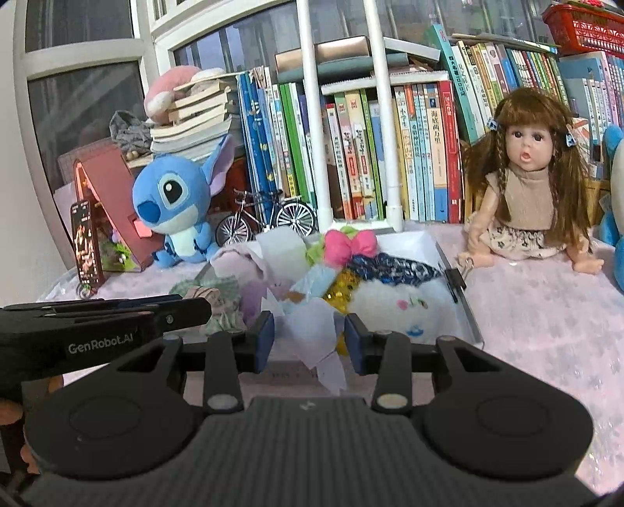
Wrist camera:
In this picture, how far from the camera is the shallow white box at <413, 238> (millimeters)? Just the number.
373

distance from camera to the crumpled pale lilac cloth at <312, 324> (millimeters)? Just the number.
139

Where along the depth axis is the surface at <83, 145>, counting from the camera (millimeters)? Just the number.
511

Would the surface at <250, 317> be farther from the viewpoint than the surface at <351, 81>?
No.

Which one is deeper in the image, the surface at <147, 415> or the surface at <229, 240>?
surface at <229, 240>

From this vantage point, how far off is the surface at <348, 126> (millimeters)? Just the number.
437

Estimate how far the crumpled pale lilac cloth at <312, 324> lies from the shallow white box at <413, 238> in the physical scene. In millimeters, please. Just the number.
277

